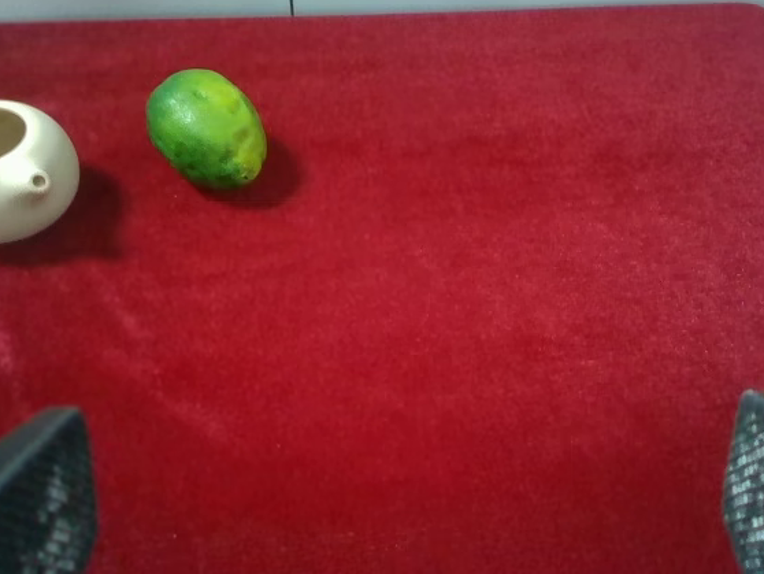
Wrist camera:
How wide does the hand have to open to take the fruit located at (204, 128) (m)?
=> 0.080 m
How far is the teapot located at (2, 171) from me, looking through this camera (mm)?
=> 451 mm
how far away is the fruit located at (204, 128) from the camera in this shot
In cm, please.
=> 49.1 cm
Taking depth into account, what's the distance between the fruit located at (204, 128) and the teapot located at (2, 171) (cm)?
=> 11.1 cm
